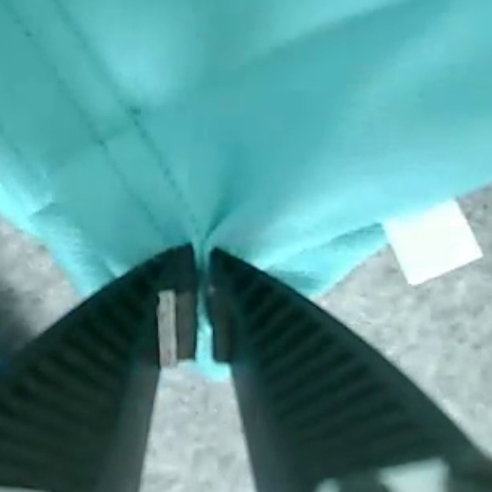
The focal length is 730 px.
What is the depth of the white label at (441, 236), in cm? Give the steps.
Real size ≈ 1.8 cm
Opposite edges: (395, 256), (470, 225)
Size in the image = √((470 - 395)² + (256 - 225)²) = 81 px
Distance = focal length × real size / size in the image = 730 × 1.8 / 81 = 16.2 cm
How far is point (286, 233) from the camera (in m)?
0.134
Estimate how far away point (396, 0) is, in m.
0.124
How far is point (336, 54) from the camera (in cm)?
12.6
